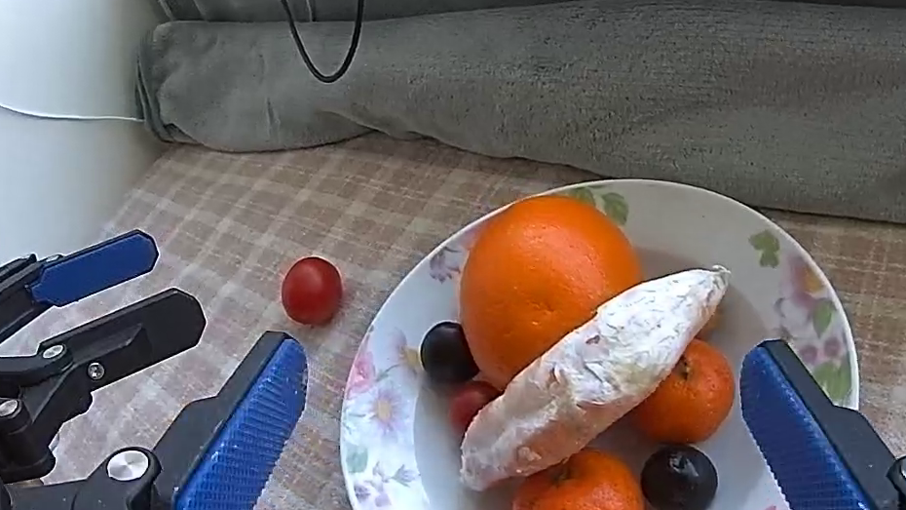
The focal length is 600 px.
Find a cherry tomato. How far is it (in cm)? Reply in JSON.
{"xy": [312, 288], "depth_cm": 27.5}
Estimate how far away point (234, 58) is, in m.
0.42
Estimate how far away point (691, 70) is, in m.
0.26
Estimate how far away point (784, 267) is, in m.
0.20
